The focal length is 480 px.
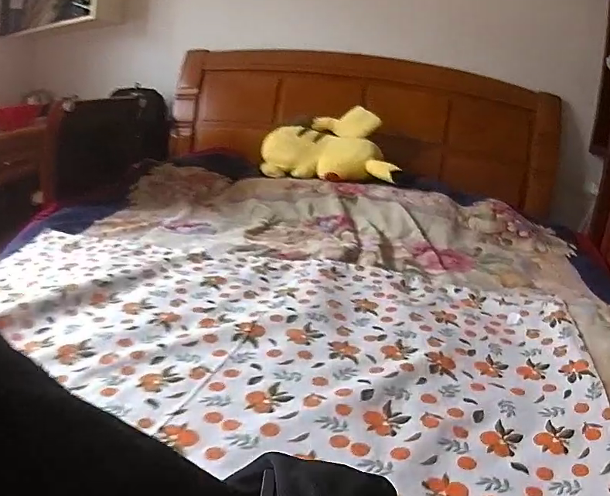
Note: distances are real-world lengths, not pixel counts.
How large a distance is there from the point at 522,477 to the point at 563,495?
0.051 meters

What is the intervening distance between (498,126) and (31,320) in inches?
64.68

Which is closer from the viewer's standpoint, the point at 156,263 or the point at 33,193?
the point at 156,263

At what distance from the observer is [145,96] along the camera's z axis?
1673 millimetres

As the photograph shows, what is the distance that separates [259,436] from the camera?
0.467 m

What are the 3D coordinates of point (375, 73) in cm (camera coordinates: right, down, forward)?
(26.3, -68.2, 173.9)

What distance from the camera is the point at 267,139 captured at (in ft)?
5.473

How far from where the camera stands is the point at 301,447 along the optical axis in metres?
0.455

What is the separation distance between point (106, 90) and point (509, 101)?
1.722 m

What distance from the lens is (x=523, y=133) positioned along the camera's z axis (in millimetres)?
1659

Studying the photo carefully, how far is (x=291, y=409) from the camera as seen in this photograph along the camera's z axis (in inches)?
20.26

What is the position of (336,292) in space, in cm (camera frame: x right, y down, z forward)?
(5.7, 7.9, 85.1)

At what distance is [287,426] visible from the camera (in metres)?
0.486

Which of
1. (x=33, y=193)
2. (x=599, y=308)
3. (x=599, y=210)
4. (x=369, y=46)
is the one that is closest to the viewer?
(x=599, y=308)

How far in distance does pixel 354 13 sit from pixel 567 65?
86.3 cm

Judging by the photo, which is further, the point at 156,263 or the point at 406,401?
the point at 156,263

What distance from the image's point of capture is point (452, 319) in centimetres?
78.9

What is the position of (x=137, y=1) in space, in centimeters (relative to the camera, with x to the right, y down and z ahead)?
(-73.7, -117.8, 188.3)

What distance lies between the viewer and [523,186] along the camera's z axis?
5.473ft

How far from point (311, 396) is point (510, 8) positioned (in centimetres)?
177.9

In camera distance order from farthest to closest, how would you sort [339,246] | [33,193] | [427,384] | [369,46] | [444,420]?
[369,46] → [33,193] → [339,246] → [427,384] → [444,420]

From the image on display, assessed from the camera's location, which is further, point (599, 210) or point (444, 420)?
point (599, 210)

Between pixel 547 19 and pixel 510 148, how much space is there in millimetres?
604
